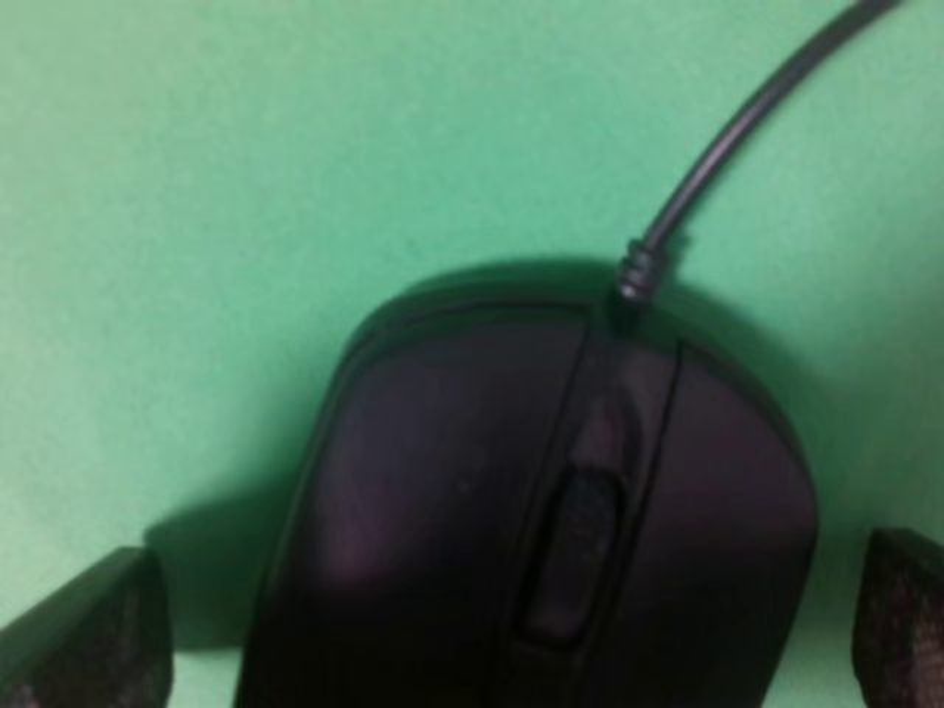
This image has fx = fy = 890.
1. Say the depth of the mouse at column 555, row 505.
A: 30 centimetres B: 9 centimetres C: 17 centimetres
B
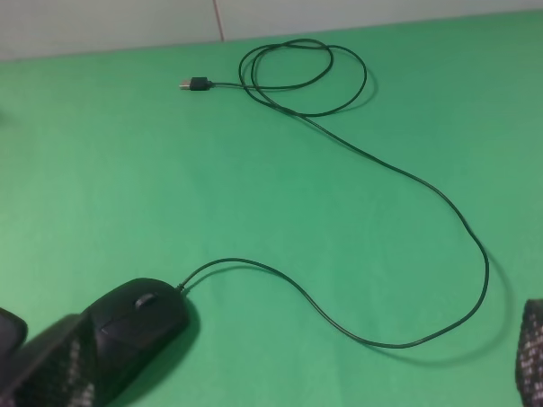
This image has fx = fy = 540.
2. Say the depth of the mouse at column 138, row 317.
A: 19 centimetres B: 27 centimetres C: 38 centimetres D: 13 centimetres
C
